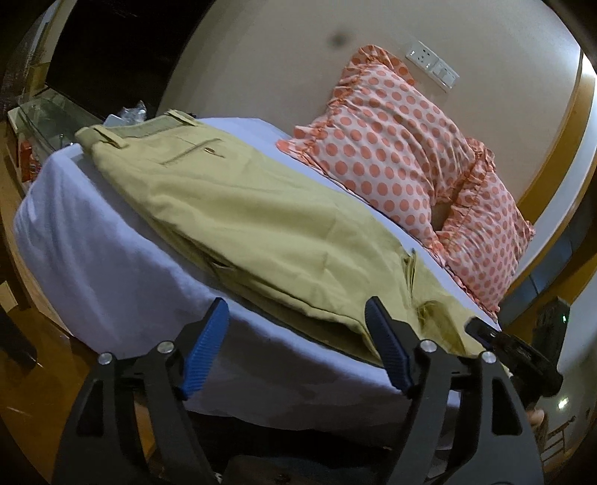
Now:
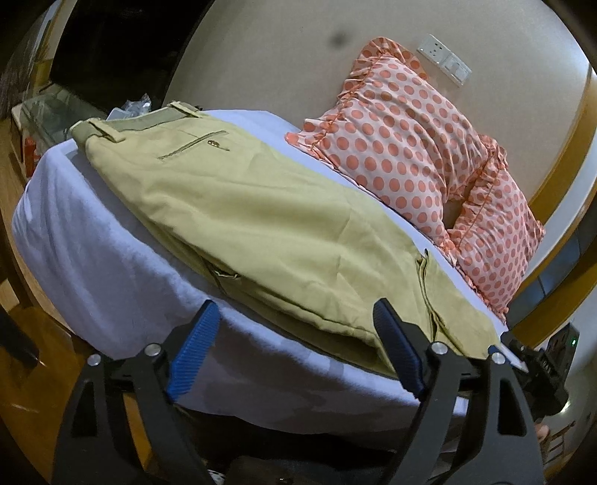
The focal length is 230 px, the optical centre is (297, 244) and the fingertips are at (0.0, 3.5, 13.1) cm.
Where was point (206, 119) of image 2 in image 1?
[201, 128]
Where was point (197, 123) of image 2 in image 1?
[194, 131]
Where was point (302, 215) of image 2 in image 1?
[291, 215]
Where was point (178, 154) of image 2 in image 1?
[177, 160]
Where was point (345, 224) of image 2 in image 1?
[332, 224]
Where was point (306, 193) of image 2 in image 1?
[295, 196]
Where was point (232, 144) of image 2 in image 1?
[226, 151]
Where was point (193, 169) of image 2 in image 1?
[192, 174]
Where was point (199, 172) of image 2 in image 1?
[197, 176]
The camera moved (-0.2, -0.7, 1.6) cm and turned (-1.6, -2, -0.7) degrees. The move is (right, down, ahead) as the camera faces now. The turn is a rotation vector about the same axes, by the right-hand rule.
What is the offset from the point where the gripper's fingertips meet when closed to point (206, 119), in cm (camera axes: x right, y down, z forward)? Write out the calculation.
Same point in image 1: (201, 128)
Lens distortion: too large to triangulate
Estimated depth ≈ 24.3 cm
Right of the camera ≈ -11.5 cm
Down from the camera ≈ -15.7 cm
From the fingertips = (right, down, depth) - fingertips = (-11.5, -15.7, 24.3) - (0.0, 3.5, 13.1) = (-11.5, -19.2, 11.2) cm
Between the fingers? no
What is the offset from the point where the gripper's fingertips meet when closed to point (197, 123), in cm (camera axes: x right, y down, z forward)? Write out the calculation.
Same point in image 1: (194, 131)
Lens distortion: too large to triangulate
Estimated depth ≈ 22.0 cm
Right of the camera ≈ -11.5 cm
Down from the camera ≈ -13.9 cm
From the fingertips = (right, down, depth) - fingertips = (-11.5, -13.9, 22.0) - (0.0, 3.5, 13.1) = (-11.5, -17.4, 8.9) cm
Between the fingers? no
